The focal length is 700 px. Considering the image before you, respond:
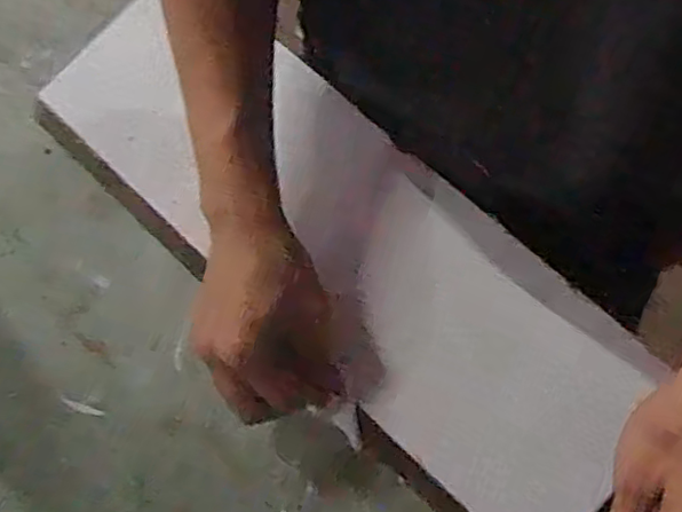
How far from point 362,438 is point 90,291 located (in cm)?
21.6

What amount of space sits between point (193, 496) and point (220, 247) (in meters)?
0.173

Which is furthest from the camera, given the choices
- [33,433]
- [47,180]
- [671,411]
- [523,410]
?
[47,180]

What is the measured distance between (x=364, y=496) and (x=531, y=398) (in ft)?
0.409

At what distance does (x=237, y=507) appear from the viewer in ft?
1.522

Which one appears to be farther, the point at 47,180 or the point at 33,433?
the point at 47,180

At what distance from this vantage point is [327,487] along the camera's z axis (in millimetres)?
460

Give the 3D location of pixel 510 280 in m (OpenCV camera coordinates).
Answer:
(0.105, 0.014, 0.435)

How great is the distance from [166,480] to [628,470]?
0.283 m

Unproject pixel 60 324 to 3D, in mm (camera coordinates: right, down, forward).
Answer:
(-198, 48, 487)

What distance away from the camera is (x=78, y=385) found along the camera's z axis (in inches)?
18.73

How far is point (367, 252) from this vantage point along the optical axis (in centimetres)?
46.1

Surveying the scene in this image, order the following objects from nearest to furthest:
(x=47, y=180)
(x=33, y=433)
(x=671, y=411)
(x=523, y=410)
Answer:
(x=671, y=411) → (x=523, y=410) → (x=33, y=433) → (x=47, y=180)

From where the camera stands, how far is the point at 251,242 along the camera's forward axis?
0.397m

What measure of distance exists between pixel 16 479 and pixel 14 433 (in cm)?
3.0

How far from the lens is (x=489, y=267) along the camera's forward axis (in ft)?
1.443

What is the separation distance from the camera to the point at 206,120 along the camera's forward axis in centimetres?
39.8

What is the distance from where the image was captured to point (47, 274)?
0.498 meters

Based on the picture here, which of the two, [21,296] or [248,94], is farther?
[21,296]

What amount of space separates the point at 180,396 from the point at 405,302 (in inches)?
6.50

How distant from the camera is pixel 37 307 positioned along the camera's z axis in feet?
1.609

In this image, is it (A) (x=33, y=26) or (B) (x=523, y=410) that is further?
(A) (x=33, y=26)

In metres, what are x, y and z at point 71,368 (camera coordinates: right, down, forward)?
(-0.187, 0.077, 0.480)
